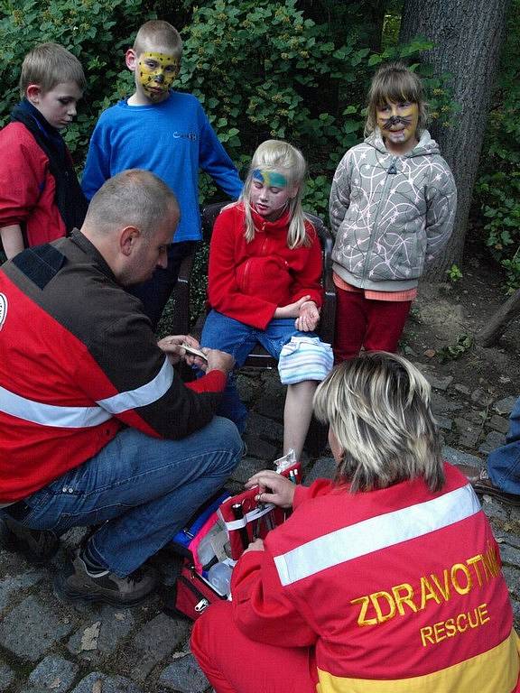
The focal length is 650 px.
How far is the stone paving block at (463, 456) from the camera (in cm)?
367.6
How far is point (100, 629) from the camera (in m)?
2.572
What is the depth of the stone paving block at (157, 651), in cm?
253.7
